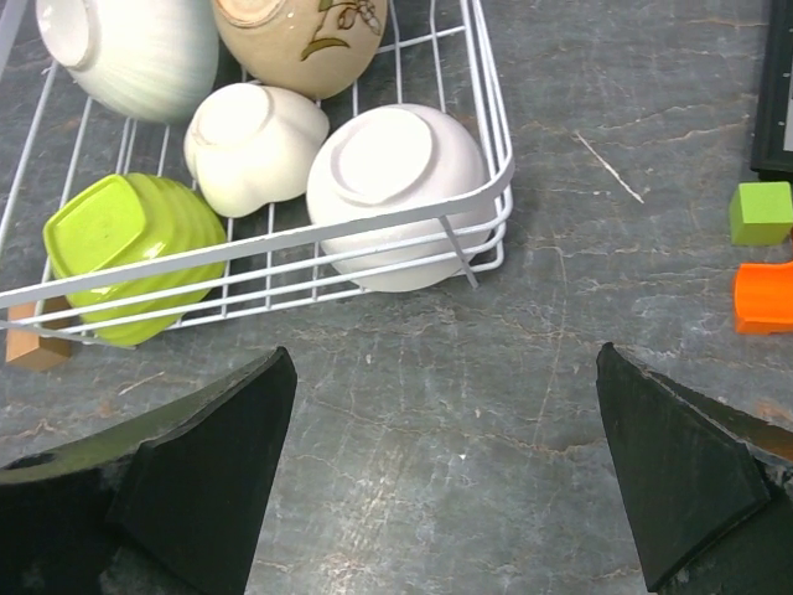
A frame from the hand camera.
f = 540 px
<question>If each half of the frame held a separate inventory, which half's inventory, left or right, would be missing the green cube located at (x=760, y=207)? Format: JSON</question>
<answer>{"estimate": "left"}</answer>
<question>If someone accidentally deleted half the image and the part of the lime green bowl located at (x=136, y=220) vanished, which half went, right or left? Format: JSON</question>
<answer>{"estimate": "left"}</answer>
